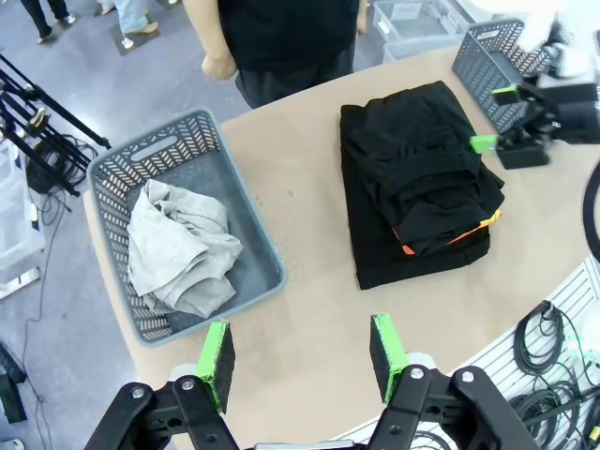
Question: Quick one: depth of pixel (532, 284)? Round it. Don't use digits.
Answer: fifty-five centimetres

Question: What distance is pixel (63, 256) from the camera at? Round it. Don't use digits.
Answer: one hundred forty-two centimetres

Question: Which of pixel (552, 28) and pixel (135, 260) is at the greater distance from the camera?
Answer: pixel (135, 260)

Question: Pixel (91, 32) is how far from the camera? Round it. Don't use digits.
Answer: one hundred eighty-two centimetres

Question: Can you tell me whether pixel (116, 326) or pixel (266, 123) is closer to the camera?
Answer: pixel (266, 123)

